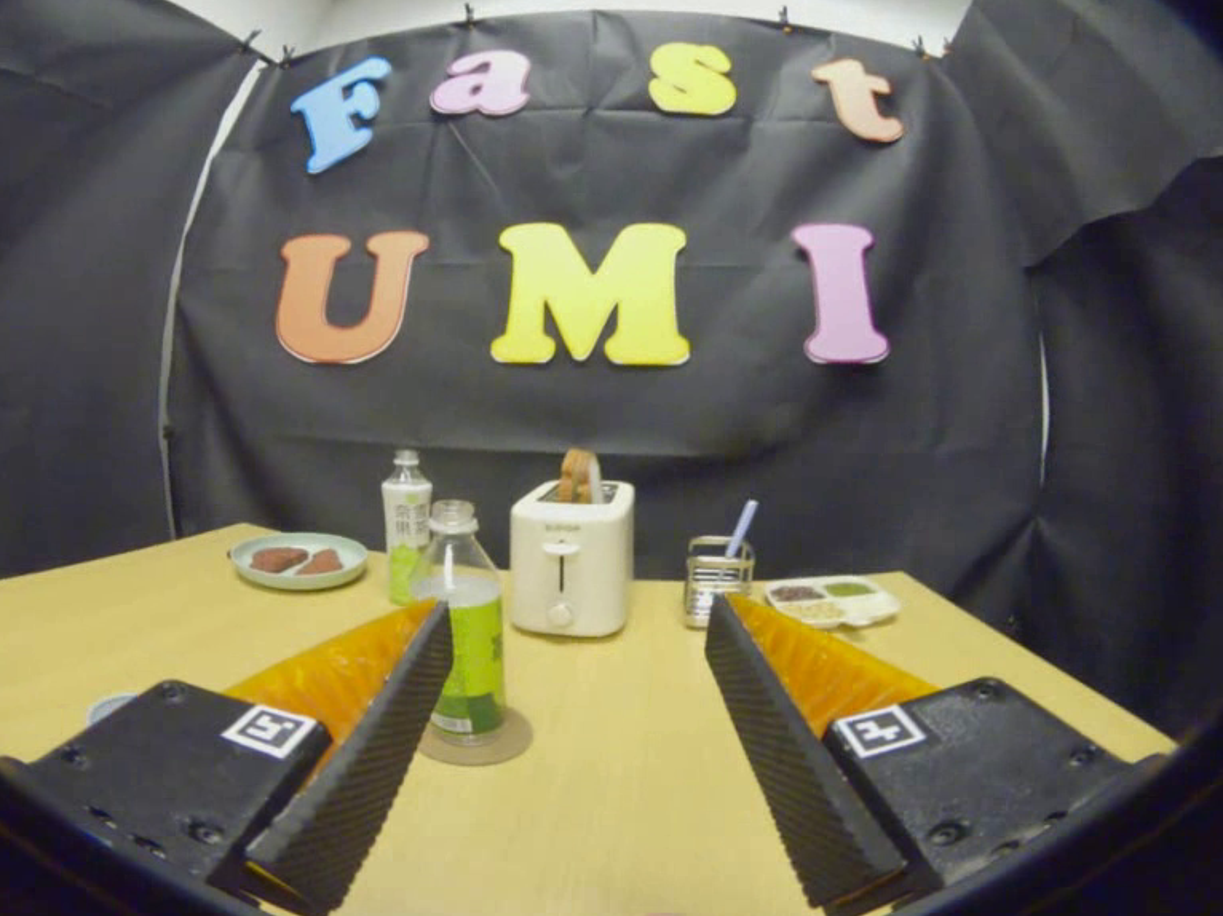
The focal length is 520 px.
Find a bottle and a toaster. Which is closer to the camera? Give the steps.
Bottle: pixel (468, 637), depth: about 28.3 cm
Toaster: pixel (572, 557), depth: about 51.5 cm
Compare the depths: 28.3 < 51.5
Answer: bottle
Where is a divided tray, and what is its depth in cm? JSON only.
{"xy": [831, 600], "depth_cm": 53.1}
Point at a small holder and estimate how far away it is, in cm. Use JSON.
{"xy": [717, 578], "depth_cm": 55.4}
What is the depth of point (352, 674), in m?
0.094
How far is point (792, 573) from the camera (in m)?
0.756
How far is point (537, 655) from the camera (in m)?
0.471
